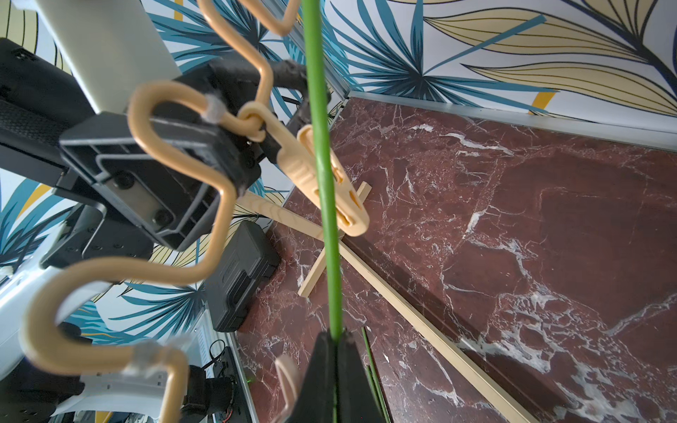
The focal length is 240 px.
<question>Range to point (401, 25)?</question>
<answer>40.7 cm</answer>
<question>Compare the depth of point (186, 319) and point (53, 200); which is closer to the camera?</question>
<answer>point (53, 200)</answer>
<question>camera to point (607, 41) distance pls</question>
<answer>25.6 cm</answer>
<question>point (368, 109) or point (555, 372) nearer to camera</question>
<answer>point (555, 372)</answer>
